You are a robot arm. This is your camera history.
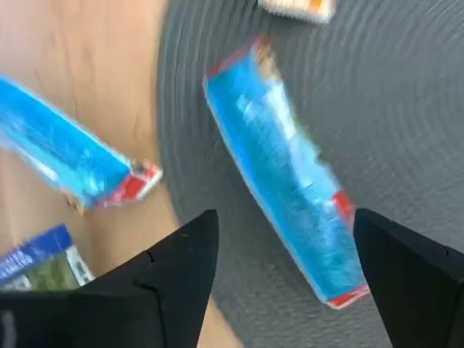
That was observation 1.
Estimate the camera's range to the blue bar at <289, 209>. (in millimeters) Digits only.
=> 139
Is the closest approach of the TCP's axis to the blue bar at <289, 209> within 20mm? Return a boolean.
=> true
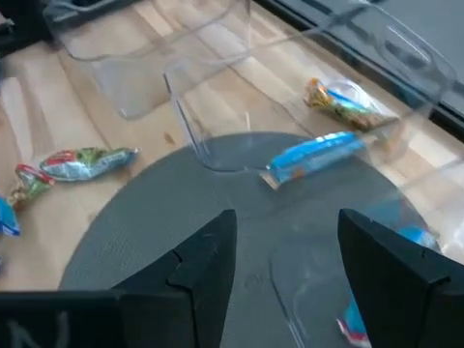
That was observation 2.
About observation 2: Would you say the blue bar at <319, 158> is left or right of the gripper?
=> right
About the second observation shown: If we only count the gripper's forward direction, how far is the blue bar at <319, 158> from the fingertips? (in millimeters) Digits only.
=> 225
